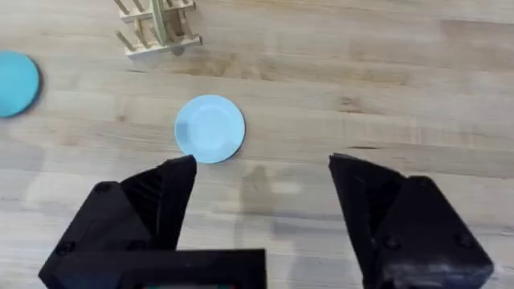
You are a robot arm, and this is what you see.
object width the pale blue plate = 11.7 centimeters.
the table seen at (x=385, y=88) observed depth = 49.9 centimeters.
the pale blue plate depth from viewpoint = 48.4 centimeters.
